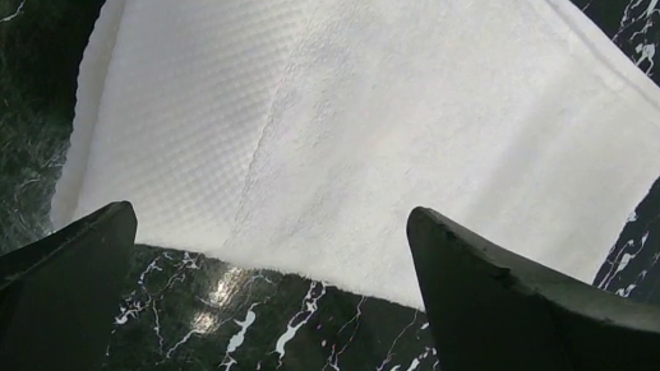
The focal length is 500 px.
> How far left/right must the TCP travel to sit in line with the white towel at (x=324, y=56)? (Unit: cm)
Roughly 2 centimeters to the right.
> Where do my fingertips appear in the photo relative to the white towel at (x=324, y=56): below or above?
In the photo, the fingertips are below the white towel at (x=324, y=56).
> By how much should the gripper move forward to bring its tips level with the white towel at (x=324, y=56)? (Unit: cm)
I'd say 10 centimeters.
